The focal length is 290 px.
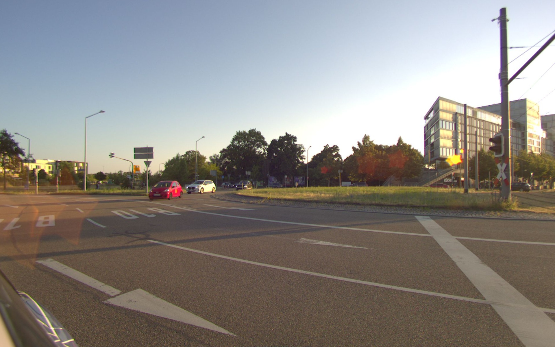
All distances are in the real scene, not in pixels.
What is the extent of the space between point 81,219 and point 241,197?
12.8 meters

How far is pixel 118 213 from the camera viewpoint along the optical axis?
13019 mm

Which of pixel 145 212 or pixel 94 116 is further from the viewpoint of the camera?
pixel 94 116

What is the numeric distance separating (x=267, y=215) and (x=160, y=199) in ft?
44.2

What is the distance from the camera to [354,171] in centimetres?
6995

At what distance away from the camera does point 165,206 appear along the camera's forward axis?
16.5 meters

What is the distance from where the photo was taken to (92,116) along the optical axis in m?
37.1

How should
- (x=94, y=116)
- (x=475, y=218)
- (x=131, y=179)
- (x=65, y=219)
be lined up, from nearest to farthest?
(x=475, y=218)
(x=65, y=219)
(x=94, y=116)
(x=131, y=179)

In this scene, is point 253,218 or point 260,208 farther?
point 260,208

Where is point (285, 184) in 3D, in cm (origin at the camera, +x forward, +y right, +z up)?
(7603, 326, -292)

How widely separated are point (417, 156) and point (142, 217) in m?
70.6

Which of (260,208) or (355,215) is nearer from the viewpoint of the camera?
(355,215)

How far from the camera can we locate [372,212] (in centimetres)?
1216

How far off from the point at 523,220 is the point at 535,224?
1.05m

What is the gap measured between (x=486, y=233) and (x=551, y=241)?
121 centimetres

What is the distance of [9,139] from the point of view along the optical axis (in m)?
54.1

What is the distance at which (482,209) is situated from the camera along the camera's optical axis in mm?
11966

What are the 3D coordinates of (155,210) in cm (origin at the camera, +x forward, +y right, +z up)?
(1402, -570, -182)

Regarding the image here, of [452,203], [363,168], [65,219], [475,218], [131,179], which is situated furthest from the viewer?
[363,168]

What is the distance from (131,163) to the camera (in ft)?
171

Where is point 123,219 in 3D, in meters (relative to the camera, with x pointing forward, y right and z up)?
(10.85, -5.63, -1.71)

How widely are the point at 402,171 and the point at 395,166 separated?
249 cm

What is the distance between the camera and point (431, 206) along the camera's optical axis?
12.8 meters
